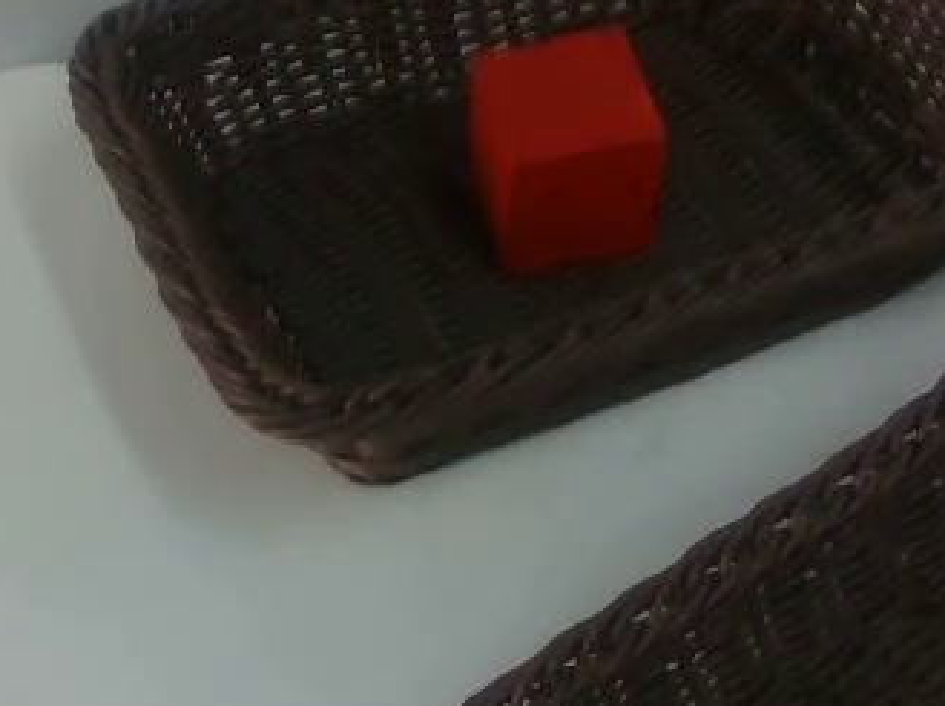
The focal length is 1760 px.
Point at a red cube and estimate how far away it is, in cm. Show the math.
Position in the image: (570, 139)
Edges: (547, 45), (596, 260)
Size in the image = sqrt((596 - 547)^2 + (260 - 45)^2) = 221 px
Actual size ≈ 6.8 cm
Depth = focal length * actual size / size in the image = 1760 * 6.8 / 221 = 54.2 cm
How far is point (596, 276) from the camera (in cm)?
56.5
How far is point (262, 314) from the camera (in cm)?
55.9
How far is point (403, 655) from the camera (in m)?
0.511
